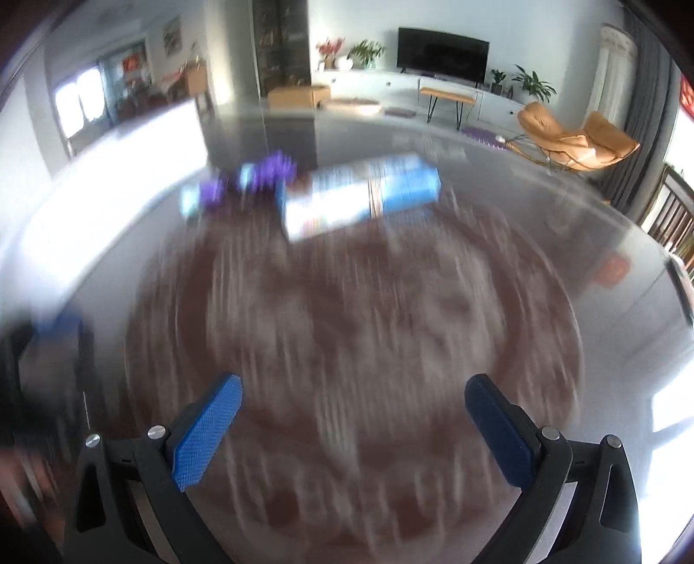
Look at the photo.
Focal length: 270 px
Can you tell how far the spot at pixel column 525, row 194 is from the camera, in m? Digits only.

0.230

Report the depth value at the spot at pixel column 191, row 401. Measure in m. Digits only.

0.107

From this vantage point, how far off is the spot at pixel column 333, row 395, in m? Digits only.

0.114

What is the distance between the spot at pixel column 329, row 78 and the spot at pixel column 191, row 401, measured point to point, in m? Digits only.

3.448

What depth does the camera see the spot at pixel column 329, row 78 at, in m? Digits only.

2.336

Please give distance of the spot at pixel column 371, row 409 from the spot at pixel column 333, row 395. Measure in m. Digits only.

0.018

